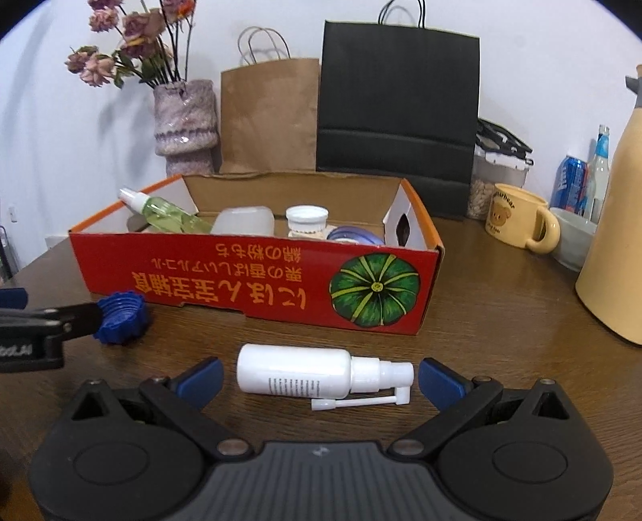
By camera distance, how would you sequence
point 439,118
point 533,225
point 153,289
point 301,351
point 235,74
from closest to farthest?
1. point 301,351
2. point 153,289
3. point 533,225
4. point 439,118
5. point 235,74

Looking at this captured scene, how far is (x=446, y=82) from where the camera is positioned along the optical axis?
350 mm

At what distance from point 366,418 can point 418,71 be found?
471 millimetres

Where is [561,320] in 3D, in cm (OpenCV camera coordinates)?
(24.2, 3.1, 23.0)

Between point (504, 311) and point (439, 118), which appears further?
point (439, 118)

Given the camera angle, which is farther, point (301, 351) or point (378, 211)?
point (378, 211)

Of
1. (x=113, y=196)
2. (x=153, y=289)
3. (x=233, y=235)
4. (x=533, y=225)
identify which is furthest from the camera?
(x=113, y=196)

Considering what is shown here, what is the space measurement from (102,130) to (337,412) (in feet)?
3.059

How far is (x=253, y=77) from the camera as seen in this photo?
448mm

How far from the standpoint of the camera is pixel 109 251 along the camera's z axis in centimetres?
21.0

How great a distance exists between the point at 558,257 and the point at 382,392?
0.380 meters

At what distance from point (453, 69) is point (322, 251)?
1.329 ft

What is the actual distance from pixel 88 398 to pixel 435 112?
0.505m

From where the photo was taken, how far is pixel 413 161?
1.413ft

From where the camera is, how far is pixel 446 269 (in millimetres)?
307

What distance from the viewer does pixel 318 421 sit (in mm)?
154

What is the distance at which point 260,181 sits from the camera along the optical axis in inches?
15.51

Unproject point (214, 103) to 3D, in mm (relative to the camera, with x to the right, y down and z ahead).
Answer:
(-232, -402, 522)

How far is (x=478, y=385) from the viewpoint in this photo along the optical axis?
85 mm

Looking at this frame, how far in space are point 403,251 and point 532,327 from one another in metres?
0.162

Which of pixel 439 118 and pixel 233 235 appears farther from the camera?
pixel 439 118

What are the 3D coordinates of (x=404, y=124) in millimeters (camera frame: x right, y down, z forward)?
(129, -258, 403)

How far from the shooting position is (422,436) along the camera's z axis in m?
0.061
